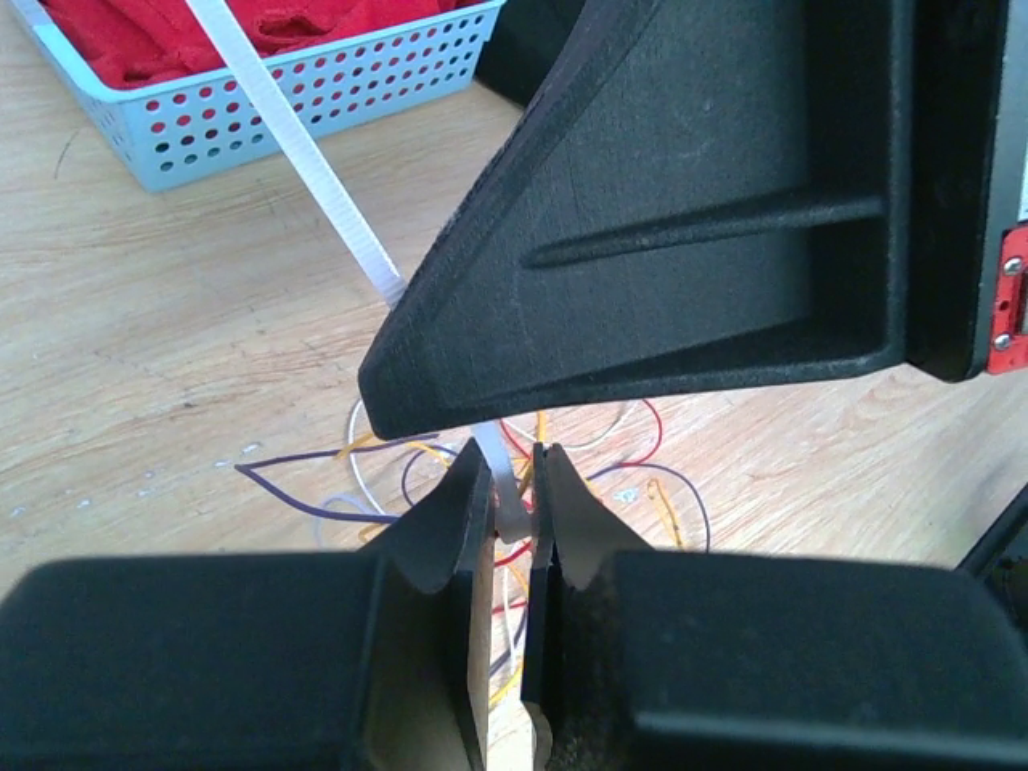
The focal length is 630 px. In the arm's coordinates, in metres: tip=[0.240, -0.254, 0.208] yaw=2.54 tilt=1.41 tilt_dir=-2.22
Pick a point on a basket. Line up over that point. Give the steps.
Basket: at (183, 129)
Going straight down, the gripper lands at: (488, 462)
Gap right in the image: about -0.150 m
Gap up in the image: about 0.252 m
Image right, in the arm's axes = (cos(yaw), sin(yaw)) = (cos(2.54), sin(2.54)) = (-0.824, 0.566)
Image up, in the arm's axes = (-sin(yaw), cos(yaw)) = (-0.566, -0.824)
Move = gap right * image right + gap up * image up = -0.150 * (-0.824, 0.566) + 0.252 * (-0.566, -0.824) = (-0.019, -0.293) m
Target = tip + move = (0.240, -0.254) + (-0.019, -0.293) = (0.221, -0.547) m
Length of the move = sqrt((-0.019)^2 + (-0.293)^2) = 0.294 m
Already lined up (within 0.02 m)? 0.294 >= 0.02, so no
